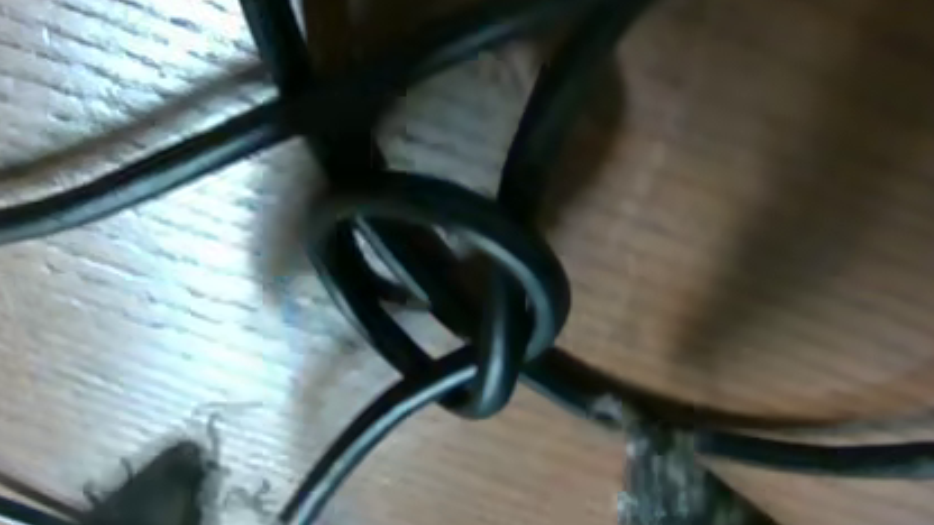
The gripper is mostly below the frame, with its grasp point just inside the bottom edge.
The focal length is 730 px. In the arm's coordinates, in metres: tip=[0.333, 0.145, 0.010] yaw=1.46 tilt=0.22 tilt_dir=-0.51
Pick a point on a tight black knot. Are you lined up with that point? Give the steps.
Tight black knot: pixel (441, 304)
Going straight down, the gripper lands at: (404, 450)
Offset right in the picture ≈ 0.004 m
Offset up in the picture ≈ 0.021 m
Picture right, in the arm's axes = (cos(yaw), sin(yaw)) = (cos(1.46), sin(1.46)) = (0.111, 0.994)
Picture up, in the arm's axes = (-sin(yaw), cos(yaw)) = (-0.994, 0.111)
Move = offset right × picture right + offset up × picture up = 0.004 × (0.111, 0.994) + 0.021 × (-0.994, 0.111) = (-0.020, 0.006) m
Goal = tip + move = (0.333, 0.145) + (-0.020, 0.006) = (0.313, 0.151) m
Length of the move = √((-0.020)² + 0.006²) = 0.021 m
Lined up (within 0.02 m)? 0.021 ≥ 0.02, so no
